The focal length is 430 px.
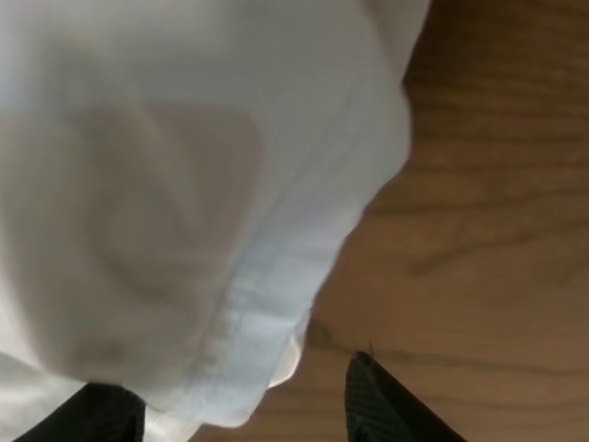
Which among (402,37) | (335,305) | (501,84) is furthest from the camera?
(335,305)

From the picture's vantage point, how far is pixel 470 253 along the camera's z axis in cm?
15.9

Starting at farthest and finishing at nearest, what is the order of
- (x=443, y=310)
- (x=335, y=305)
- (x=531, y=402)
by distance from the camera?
(x=531, y=402)
(x=443, y=310)
(x=335, y=305)

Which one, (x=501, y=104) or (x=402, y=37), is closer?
(x=402, y=37)

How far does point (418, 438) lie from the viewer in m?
0.06

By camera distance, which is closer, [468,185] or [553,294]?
[468,185]

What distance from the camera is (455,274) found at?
0.530 feet

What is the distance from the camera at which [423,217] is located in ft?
0.46

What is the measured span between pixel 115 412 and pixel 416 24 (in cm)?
10.5

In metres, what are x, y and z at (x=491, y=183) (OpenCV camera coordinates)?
(0.062, -0.012, 0.144)

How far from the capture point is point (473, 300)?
0.570 feet

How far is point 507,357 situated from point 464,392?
0.98 inches

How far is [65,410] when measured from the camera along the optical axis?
6.2 centimetres

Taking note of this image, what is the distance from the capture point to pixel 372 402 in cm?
7.7

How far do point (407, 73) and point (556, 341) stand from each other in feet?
0.54

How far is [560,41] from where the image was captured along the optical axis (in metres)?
0.13

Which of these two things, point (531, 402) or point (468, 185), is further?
point (531, 402)

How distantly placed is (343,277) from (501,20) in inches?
3.25

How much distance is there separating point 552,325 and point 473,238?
0.08 meters

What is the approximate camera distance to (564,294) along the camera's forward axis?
0.20m

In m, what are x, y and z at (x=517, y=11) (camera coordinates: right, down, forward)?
(0.056, -0.053, 0.116)

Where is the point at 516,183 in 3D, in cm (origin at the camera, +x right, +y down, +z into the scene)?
(7.1, -1.2, 14.9)

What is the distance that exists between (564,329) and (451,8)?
16.6 centimetres
